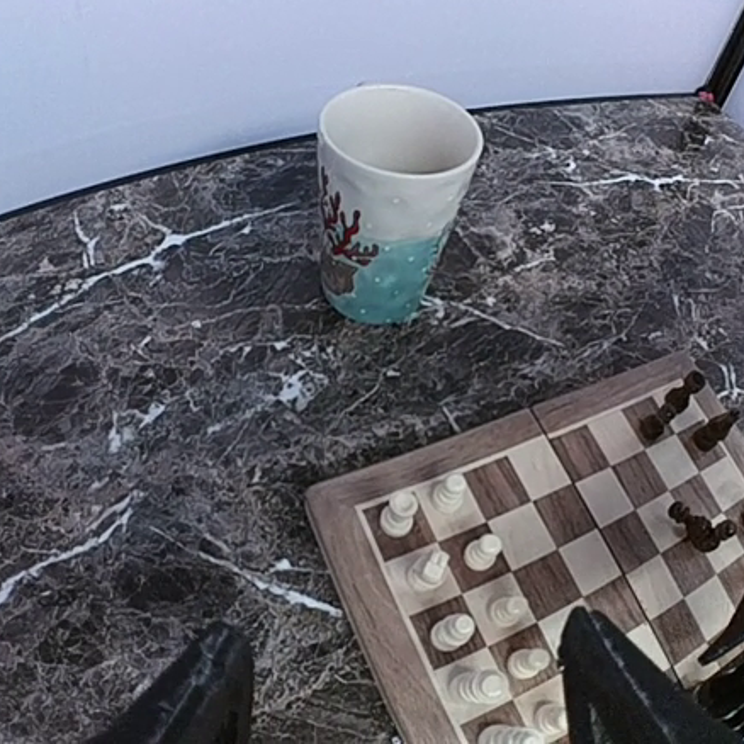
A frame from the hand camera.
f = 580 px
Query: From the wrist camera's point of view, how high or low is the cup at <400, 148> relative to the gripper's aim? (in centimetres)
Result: 5.2 cm up
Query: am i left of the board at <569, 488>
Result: Yep
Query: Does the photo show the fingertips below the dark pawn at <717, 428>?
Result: Yep
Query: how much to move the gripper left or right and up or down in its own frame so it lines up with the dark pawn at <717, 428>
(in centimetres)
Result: 20.0 cm right, 9.8 cm down
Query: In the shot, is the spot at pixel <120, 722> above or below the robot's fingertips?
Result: Below
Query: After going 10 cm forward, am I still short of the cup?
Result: Yep
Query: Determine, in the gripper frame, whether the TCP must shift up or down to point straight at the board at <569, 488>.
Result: Down
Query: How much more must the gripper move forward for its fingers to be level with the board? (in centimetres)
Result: Around 19.4 cm
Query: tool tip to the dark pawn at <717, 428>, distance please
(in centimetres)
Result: Around 31.0 cm
